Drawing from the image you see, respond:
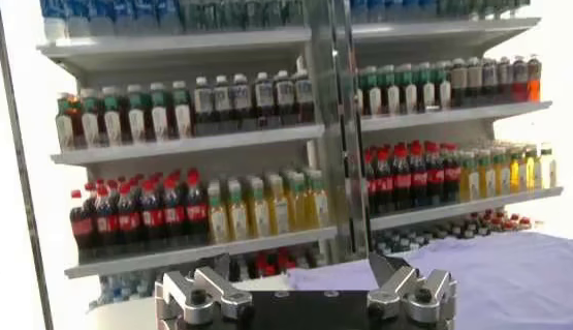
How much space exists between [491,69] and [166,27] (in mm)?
1246

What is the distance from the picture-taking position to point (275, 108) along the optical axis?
48.15 inches

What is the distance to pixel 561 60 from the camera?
182.8 cm

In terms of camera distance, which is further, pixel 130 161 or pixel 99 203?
pixel 130 161

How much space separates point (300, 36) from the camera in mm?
1208

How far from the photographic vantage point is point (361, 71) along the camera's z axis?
129.0cm

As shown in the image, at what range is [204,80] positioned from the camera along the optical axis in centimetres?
116.3

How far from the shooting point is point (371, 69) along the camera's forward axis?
4.242ft

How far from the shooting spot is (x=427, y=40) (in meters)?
1.427

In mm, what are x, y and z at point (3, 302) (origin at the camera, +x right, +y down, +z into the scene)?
(-1304, 631, 1502)

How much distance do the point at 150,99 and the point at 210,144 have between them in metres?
0.247

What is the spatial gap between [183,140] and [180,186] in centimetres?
16.2

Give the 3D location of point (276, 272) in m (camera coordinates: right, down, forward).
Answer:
(-0.038, 0.381, 1.197)

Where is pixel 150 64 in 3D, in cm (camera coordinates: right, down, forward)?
(-52.6, -38.4, 130.8)

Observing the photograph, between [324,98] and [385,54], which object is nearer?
[324,98]

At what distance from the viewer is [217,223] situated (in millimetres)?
1127

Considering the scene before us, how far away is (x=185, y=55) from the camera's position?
1238mm

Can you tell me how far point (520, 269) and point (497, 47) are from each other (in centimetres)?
152.8

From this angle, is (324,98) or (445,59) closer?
(324,98)

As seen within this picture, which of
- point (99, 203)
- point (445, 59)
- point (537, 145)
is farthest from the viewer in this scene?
point (445, 59)

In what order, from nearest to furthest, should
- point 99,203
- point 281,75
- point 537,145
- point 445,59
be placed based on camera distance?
point 99,203 → point 281,75 → point 537,145 → point 445,59

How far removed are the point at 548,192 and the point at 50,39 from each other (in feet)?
6.317

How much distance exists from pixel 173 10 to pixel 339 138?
70.4cm
